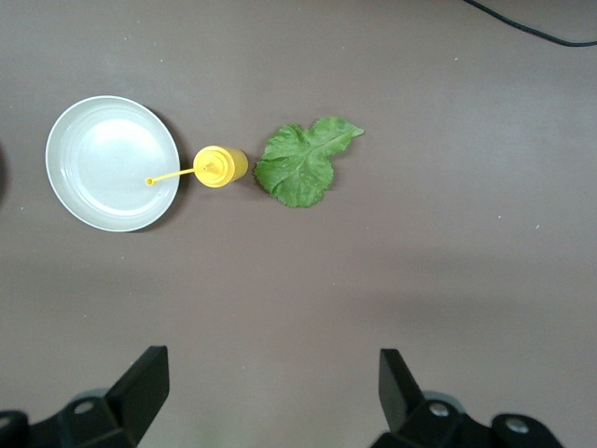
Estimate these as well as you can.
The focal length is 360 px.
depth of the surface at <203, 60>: 52.6 cm.
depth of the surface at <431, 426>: 9.7 cm.
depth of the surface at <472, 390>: 62.6 cm.
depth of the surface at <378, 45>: 52.2 cm.
